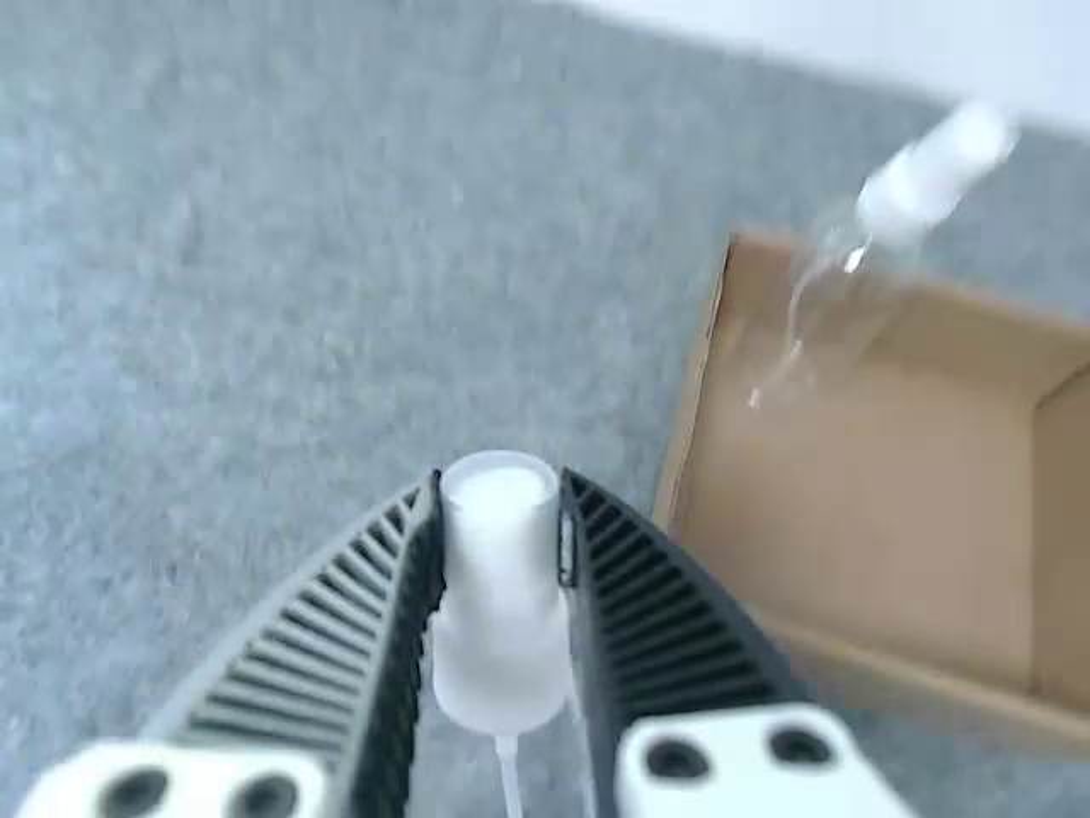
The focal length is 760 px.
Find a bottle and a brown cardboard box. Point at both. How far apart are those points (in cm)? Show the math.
Bottle: pixel (857, 259), depth ≈ 26.8 cm
Brown cardboard box: pixel (888, 609), depth ≈ 28.3 cm
Difference in the image plane ≈ 12.6 cm
Depth difference = 28.3 − 26.8 = 1.5 cm
Straight-line distance = √(difference in the image plane² + depth difference²) = √(12.6² + 1.5²) = 12.7 cm
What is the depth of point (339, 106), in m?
0.384
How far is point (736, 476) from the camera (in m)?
0.302
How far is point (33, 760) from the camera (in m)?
0.255
